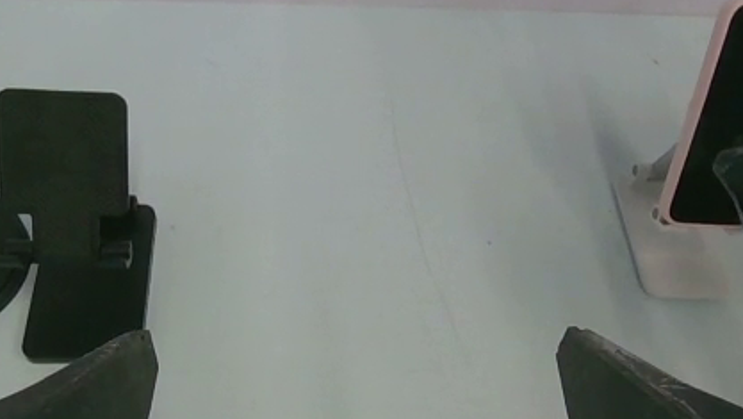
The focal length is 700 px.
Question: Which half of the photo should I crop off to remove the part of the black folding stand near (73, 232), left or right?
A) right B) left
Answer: B

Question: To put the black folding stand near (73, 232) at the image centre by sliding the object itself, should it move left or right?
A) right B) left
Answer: A

